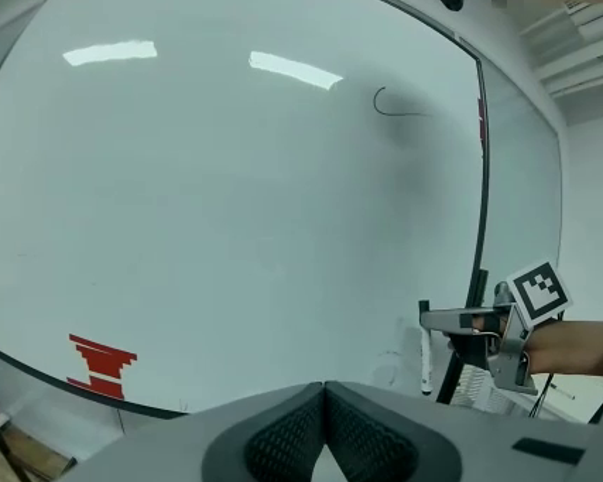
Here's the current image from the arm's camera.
From the camera, how far is the point at (356, 355)?
Options: 0.879 metres | 0.298 metres | 0.173 metres | 0.512 metres
Answer: 0.298 metres
camera to the point at (290, 255) distance pls
Options: 0.186 metres | 0.287 metres
Answer: 0.287 metres
Say the depth of the point at (376, 392).
Options: 0.079 metres | 0.168 metres | 0.037 metres
Answer: 0.079 metres
Say how far the point at (124, 289) is from the point at (335, 337).
Options: 0.533 metres | 0.917 metres | 0.310 metres
Answer: 0.310 metres
Estimate how far from the lens the point at (269, 280) is.
Options: 0.281 metres | 0.540 metres
Answer: 0.281 metres
Can you tell how far the point at (335, 337) is from the camera?
Options: 0.293 metres | 1.414 metres | 0.644 metres
Answer: 0.293 metres
